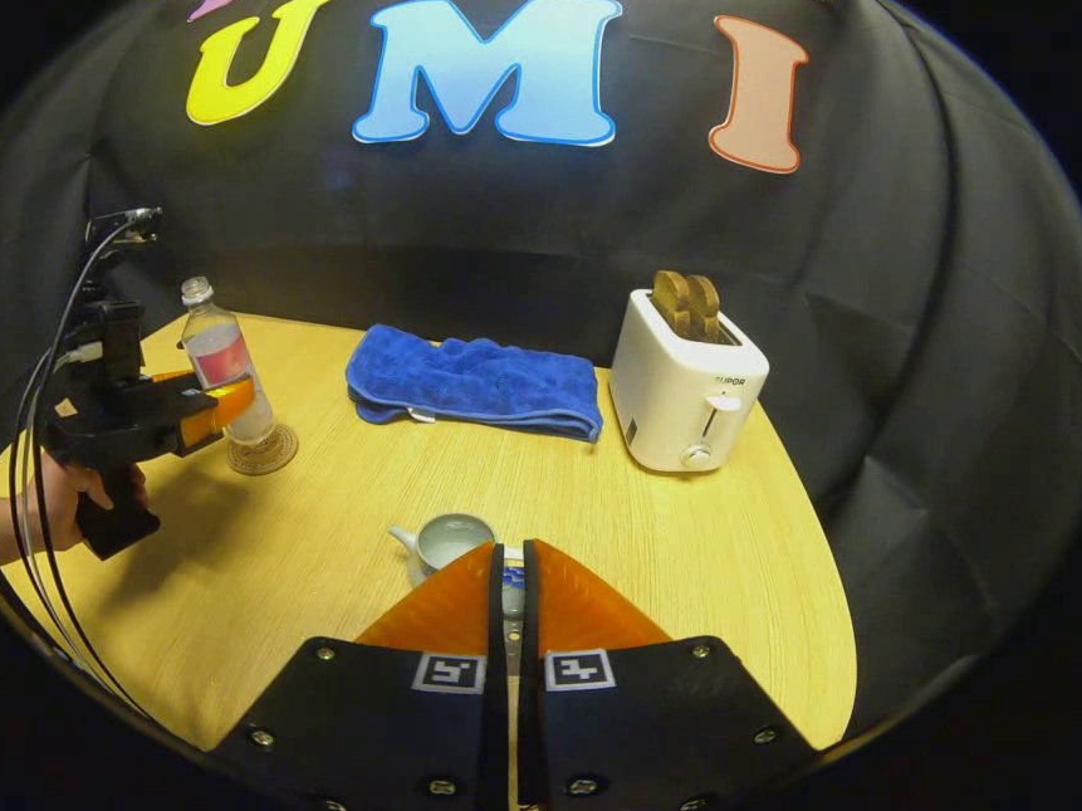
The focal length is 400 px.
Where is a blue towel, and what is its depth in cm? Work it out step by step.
Position in the image: (510, 386)
Edges: (346, 371), (596, 393)
Size in the image = √((596 - 346)² + (393 - 371)²) = 251 px
Physical size ≈ 33.4 cm
Distance = focal length · physical size / size in the image = 400 · 33.4 / 251 = 53.2 cm
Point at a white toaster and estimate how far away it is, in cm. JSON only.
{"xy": [684, 384], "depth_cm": 36.1}
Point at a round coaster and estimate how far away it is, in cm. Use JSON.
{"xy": [259, 459], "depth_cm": 38.0}
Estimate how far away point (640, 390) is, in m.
0.437
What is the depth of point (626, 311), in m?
0.530
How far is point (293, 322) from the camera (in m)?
0.690
